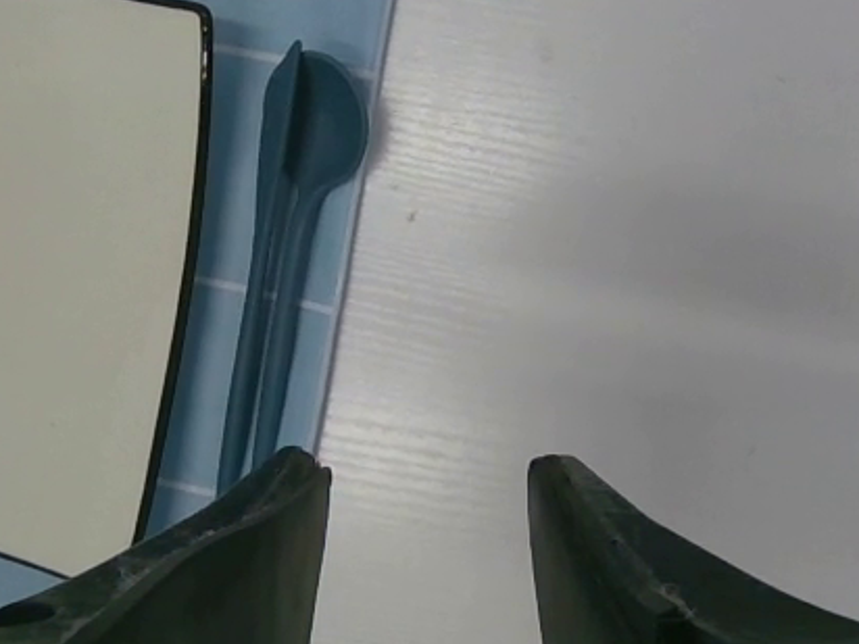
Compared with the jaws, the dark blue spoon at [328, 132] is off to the left.
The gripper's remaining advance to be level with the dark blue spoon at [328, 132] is 155 millimeters.
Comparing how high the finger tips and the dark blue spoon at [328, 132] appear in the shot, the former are lower.
